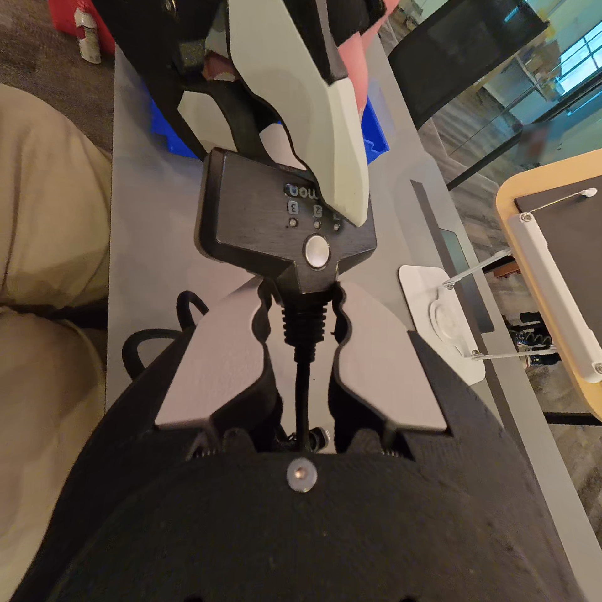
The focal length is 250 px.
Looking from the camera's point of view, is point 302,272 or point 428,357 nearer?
point 428,357

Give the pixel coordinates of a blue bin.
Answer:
(163, 130)

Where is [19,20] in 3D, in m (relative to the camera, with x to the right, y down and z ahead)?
(-1.079, -1.074, 0.968)

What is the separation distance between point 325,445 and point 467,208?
3.214 meters

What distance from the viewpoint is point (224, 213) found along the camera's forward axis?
0.092 meters

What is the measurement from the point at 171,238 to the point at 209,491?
0.871ft

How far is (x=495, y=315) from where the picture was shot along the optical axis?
590mm

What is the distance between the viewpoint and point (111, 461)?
0.054 m

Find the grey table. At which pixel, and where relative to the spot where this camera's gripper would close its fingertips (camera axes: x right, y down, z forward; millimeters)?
[146, 228], offset (-155, -63, 110)

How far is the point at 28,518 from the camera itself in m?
0.179

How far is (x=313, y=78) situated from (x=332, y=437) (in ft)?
0.980

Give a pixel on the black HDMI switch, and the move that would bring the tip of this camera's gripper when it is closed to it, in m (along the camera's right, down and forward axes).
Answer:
(260, 221), offset (-0.016, -0.021, -0.044)

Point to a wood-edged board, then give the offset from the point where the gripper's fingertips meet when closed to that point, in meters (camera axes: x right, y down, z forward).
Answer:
[553,260], offset (0.314, -0.040, 0.171)

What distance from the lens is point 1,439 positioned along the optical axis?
0.178 metres

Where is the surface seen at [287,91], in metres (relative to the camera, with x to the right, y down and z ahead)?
(-0.005, -0.075, 0.090)

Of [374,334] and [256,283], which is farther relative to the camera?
[256,283]

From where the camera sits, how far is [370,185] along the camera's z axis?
0.505 m

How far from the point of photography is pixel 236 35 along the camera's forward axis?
0.087 m

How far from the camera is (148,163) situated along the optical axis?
0.278 meters

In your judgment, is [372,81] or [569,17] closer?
[372,81]

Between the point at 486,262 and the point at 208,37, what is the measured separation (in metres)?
0.443
